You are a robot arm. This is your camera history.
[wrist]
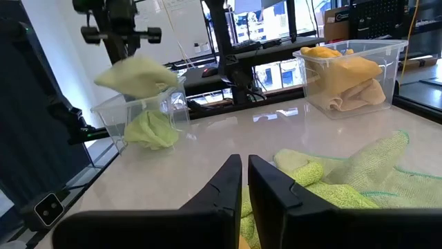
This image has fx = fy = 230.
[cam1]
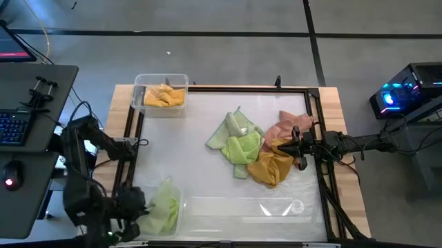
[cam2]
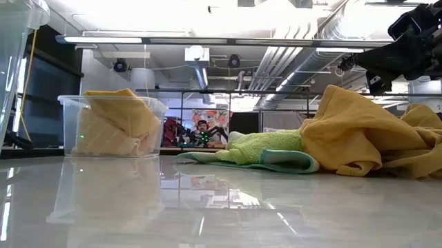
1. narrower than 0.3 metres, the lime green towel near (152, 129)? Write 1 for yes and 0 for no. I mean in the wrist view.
1
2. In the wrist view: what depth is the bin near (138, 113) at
About 0.520 metres.
